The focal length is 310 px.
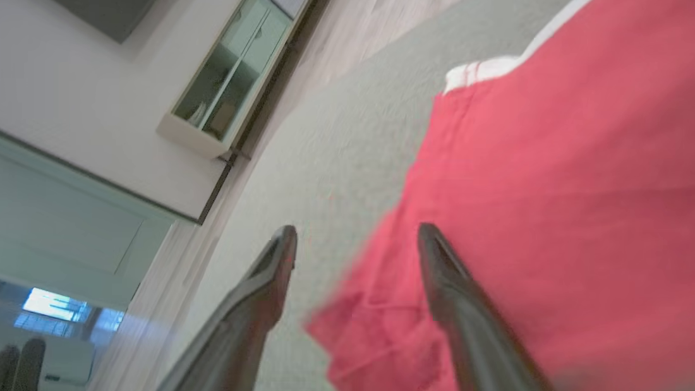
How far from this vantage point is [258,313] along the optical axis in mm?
77

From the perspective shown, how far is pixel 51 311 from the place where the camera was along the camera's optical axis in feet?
7.06

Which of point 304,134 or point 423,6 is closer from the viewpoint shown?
point 304,134

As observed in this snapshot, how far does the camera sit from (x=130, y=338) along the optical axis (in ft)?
6.54

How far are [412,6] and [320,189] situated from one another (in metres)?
1.24

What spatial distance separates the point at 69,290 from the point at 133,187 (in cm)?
104.7

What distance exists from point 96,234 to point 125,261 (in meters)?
0.29

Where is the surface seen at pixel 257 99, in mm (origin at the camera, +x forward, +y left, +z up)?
(1977, 559, 596)

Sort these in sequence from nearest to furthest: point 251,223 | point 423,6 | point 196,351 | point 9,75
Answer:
1. point 196,351
2. point 251,223
3. point 423,6
4. point 9,75

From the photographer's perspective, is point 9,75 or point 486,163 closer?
point 486,163

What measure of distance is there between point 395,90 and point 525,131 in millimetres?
163

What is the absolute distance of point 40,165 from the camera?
6.165ft

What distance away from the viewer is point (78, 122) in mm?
1652

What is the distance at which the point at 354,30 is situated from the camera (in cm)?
160.2

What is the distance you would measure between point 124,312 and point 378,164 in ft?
9.66

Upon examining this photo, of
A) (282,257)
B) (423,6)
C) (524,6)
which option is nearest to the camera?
(282,257)

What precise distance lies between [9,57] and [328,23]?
169.1 centimetres

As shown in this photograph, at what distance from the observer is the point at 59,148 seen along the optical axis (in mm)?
1603

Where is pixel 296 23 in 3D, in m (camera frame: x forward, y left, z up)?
(2.109, 0.339, 1.139)

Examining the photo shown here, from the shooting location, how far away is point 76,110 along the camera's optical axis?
1.65 meters

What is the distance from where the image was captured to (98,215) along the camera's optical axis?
2.20 m

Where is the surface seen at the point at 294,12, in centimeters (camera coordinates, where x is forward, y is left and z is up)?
(210.2, 34.6, 120.2)

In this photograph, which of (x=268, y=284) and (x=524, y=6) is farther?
(x=524, y=6)
